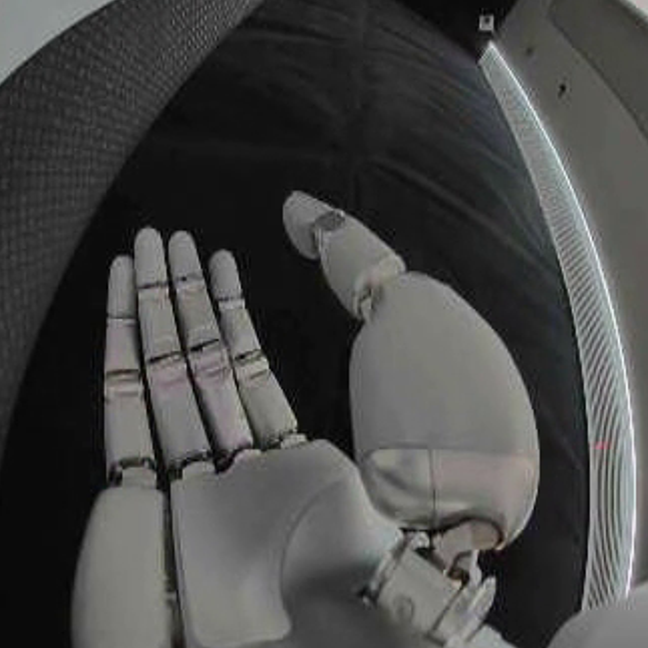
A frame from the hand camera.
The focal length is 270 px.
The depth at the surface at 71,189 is 0.149 meters.
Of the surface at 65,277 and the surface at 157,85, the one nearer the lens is the surface at 65,277.
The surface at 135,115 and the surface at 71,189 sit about 0.106 meters from each other.
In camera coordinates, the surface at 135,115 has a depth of 0.205 meters.
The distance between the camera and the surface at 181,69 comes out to 0.260 meters.
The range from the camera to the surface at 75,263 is 0.183 meters.
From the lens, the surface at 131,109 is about 0.193 meters away.
